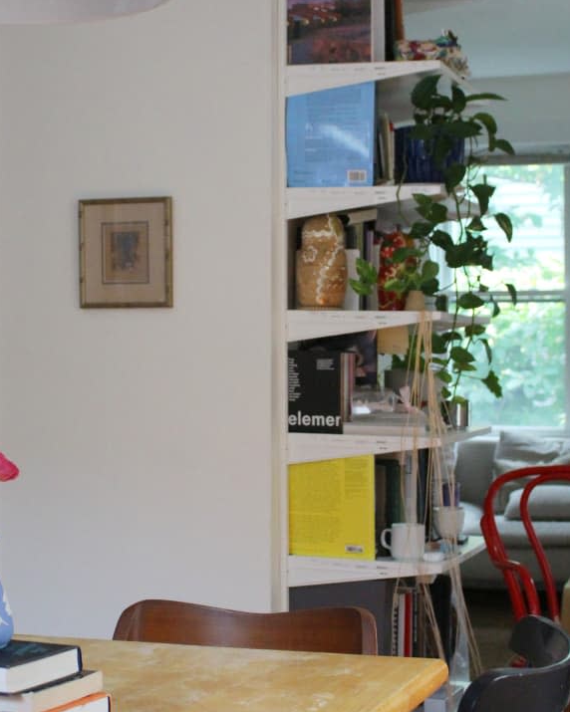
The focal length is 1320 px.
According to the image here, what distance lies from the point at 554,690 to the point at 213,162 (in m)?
2.59

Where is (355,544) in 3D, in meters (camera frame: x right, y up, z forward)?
(0.20, -0.54, 3.81)

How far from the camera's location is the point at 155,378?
3.94m

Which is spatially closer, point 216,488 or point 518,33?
point 216,488

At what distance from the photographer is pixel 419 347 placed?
3746 mm

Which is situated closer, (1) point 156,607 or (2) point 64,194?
(1) point 156,607

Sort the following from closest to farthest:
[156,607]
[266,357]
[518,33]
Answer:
[156,607], [266,357], [518,33]

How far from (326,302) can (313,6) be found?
874 mm

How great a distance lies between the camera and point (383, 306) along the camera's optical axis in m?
3.93

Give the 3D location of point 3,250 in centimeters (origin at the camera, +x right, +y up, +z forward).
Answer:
(-89, 33, 411)

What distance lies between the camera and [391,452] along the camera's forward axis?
3.88 metres

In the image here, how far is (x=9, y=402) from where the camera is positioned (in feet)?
13.4

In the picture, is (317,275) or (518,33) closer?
(317,275)

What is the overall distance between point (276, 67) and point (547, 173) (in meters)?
4.40

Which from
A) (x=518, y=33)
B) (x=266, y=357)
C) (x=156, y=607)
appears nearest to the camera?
(x=156, y=607)

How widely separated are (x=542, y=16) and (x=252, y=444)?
11.5 ft

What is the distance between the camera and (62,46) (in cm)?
403

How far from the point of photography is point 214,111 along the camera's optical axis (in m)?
3.87

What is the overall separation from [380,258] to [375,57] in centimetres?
60

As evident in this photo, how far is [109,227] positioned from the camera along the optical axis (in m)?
3.97

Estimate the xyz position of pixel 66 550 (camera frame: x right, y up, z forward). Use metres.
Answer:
(-0.67, -0.59, 4.03)

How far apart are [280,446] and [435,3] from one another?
1.64 metres

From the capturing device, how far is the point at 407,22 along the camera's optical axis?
6.61 meters
